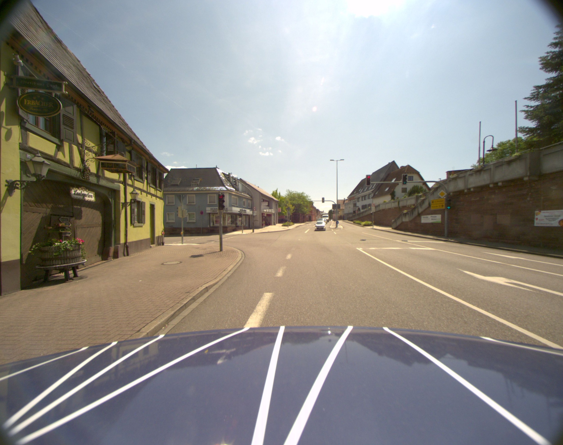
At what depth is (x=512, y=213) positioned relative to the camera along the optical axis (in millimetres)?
12585

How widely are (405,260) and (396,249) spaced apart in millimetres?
3783

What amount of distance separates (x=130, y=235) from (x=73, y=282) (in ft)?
17.8

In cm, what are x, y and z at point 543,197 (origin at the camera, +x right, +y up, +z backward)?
(1429, 138, -1088)

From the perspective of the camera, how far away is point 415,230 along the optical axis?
24.0 m

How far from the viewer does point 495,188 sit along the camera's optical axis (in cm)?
1346

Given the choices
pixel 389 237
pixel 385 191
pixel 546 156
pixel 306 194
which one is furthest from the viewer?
pixel 306 194

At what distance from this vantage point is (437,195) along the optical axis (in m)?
17.9

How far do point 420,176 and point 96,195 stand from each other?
55.5 meters

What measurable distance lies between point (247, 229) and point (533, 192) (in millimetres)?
33086

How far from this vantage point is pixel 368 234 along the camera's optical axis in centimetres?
2344

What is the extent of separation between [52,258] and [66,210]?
2.55 metres

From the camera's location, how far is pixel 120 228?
1000cm

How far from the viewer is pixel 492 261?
28.3ft

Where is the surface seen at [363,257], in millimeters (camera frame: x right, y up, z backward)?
(3854, -1648, -9371)

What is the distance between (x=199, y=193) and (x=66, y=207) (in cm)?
2432

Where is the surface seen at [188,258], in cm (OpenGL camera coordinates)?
(-469, -181, -1009)

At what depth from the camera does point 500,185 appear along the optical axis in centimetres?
1293

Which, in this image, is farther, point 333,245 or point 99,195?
point 333,245

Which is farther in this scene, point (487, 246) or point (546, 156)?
point (487, 246)

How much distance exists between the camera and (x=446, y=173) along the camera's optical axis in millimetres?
30086

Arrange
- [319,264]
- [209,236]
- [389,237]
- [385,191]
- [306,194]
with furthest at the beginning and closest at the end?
[306,194]
[385,191]
[209,236]
[389,237]
[319,264]
